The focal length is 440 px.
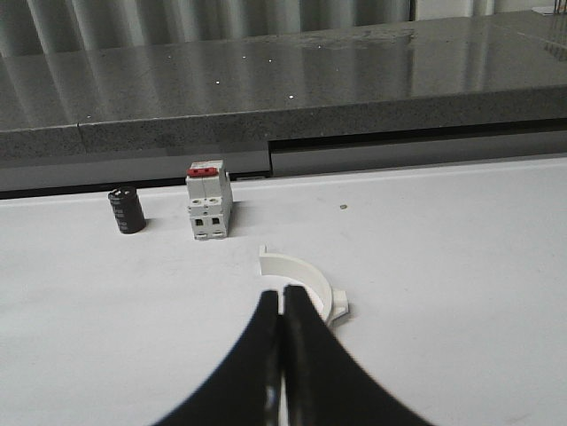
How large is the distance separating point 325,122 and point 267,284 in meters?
0.231

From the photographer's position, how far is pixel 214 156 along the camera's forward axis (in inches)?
22.67

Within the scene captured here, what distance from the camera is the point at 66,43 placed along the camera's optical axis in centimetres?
109.2

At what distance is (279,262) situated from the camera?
0.399 meters

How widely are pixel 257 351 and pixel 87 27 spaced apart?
1.163 metres

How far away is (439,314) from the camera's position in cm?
34.6

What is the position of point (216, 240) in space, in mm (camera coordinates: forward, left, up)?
(468, 69, -40)

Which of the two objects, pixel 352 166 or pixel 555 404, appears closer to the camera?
pixel 555 404

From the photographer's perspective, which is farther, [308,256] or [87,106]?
[87,106]

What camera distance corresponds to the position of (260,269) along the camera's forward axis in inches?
16.08

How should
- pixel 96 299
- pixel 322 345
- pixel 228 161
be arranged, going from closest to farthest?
pixel 322 345 < pixel 96 299 < pixel 228 161

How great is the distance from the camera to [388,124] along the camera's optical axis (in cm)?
53.6

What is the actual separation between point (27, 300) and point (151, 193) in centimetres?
20.6

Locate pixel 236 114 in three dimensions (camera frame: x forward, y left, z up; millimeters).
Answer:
(531, 53, 107)

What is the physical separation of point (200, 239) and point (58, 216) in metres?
0.204

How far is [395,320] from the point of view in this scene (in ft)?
1.131

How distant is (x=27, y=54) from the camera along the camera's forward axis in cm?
110.5

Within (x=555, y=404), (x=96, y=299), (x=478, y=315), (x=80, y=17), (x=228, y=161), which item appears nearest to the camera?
(x=555, y=404)

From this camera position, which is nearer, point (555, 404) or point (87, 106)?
point (555, 404)

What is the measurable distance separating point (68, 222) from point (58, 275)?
0.109 metres

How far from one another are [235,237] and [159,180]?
0.599 feet

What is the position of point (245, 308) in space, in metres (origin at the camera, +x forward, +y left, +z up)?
(0.372, 0.030, -0.090)

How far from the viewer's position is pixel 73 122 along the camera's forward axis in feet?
1.785
